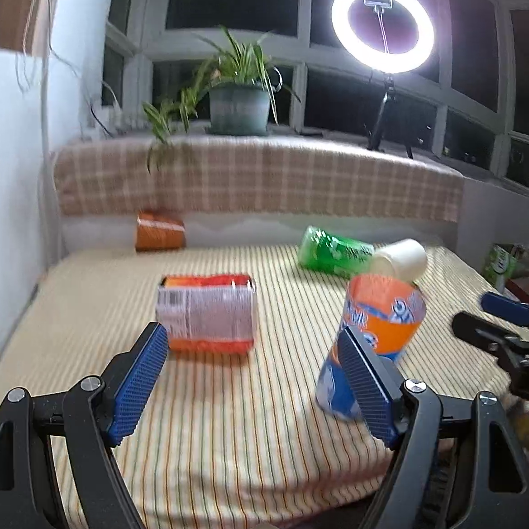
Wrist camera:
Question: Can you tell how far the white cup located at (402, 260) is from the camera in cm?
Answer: Around 37.6 centimeters.

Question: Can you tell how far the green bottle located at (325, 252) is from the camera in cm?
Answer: Around 42.6 centimeters.

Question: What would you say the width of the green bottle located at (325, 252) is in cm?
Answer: About 6.2 centimeters, judging by the image.

